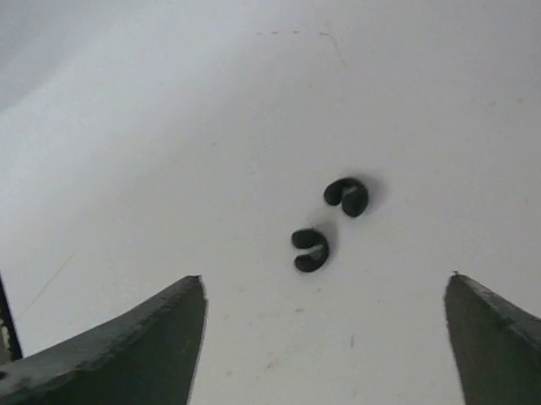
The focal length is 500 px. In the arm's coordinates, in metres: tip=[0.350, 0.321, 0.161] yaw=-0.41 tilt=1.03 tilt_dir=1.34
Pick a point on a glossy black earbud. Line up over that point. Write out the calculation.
Glossy black earbud: at (345, 192)
Spot straight below the gripper: (399, 286)
Gap right in the picture ≈ -0.030 m
Gap up in the picture ≈ 0.057 m
Picture right, in the arm's axes = (cos(yaw), sin(yaw)) = (cos(-0.41), sin(-0.41)) = (0.917, -0.399)
Picture up, in the arm's axes = (-sin(yaw), cos(yaw)) = (0.399, 0.917)
Move = gap right * picture right + gap up * picture up = -0.030 * (0.917, -0.399) + 0.057 * (0.399, 0.917) = (-0.005, 0.064) m
Goal = tip + move = (0.350, 0.321) + (-0.005, 0.064) = (0.345, 0.385) m
Distance to move = sqrt((-0.005)^2 + 0.064^2) = 0.064 m
Lined up to begin with (within 0.02 m)? 0.064 >= 0.02, so no
